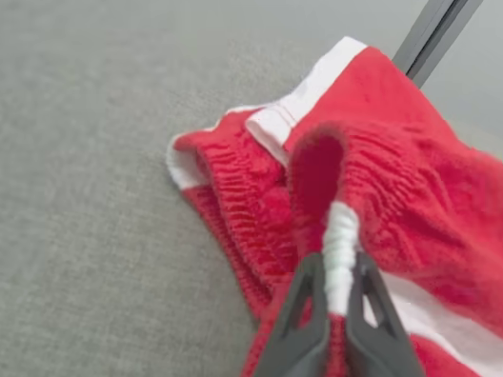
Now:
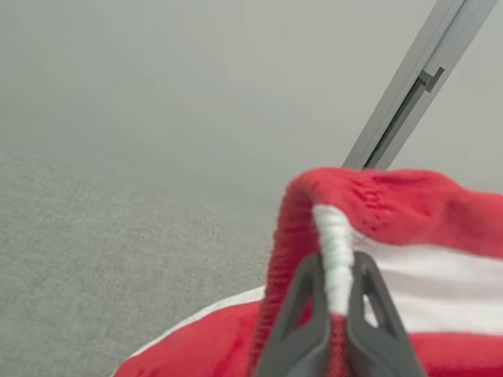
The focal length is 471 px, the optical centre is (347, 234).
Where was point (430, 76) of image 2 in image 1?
out of view
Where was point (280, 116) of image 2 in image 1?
out of view
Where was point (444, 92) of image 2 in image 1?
out of view
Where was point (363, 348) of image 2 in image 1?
on the gripper
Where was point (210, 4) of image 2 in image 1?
out of view
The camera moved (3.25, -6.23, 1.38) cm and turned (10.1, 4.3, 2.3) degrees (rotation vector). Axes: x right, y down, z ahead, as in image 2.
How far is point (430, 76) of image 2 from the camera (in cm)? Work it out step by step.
Same point in image 1: out of view, so can't triangulate
Depth by eye ≈ 61.9 cm
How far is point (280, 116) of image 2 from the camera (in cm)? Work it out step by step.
Same point in image 1: out of view, so can't triangulate
Depth by eye ≈ 61.8 cm
